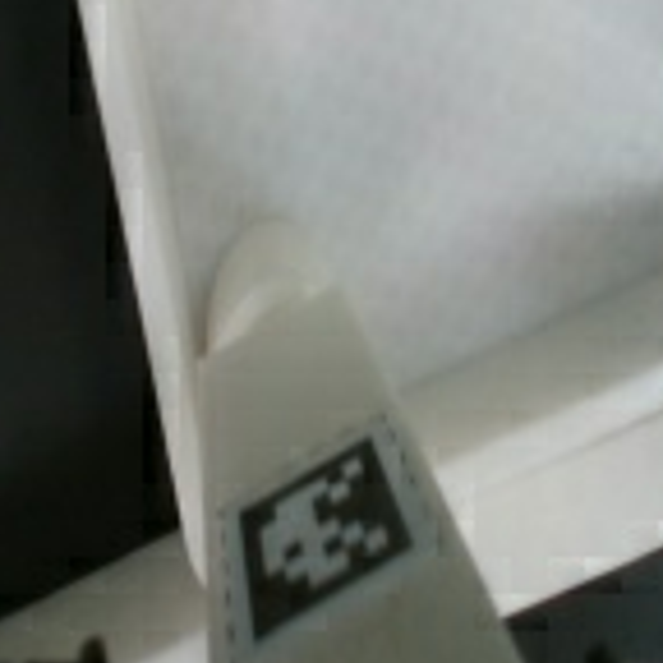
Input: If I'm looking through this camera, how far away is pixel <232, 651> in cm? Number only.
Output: 8.9
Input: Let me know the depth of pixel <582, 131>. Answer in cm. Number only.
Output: 18.6
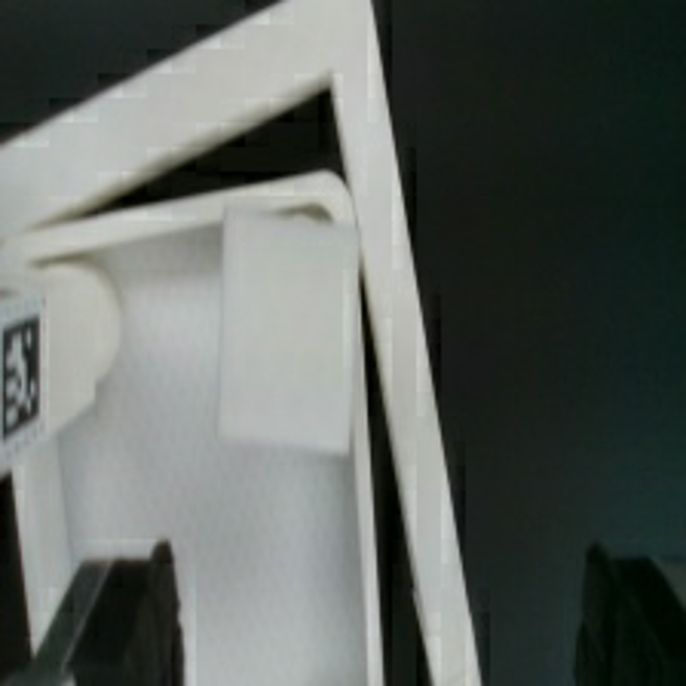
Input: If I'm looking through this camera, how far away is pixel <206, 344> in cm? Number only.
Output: 23.6
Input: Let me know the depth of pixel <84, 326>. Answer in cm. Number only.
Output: 19.7
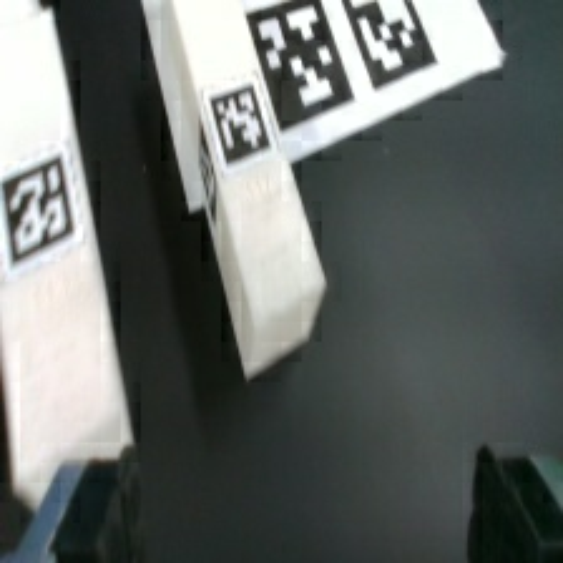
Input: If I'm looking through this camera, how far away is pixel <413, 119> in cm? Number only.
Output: 22.7
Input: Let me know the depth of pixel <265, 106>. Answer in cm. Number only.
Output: 17.0
